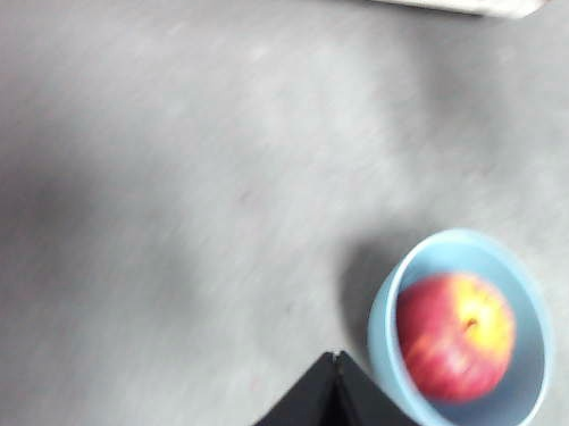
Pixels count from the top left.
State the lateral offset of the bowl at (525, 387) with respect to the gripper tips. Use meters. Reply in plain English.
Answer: Just about 0.116 m right.
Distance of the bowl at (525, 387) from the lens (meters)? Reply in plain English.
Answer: Around 0.315 m.
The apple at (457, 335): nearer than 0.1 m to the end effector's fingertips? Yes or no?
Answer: No.
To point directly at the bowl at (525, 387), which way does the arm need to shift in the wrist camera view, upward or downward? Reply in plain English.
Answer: Go down.
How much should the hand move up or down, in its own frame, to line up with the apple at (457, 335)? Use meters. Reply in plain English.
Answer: Shift 0.065 m down.
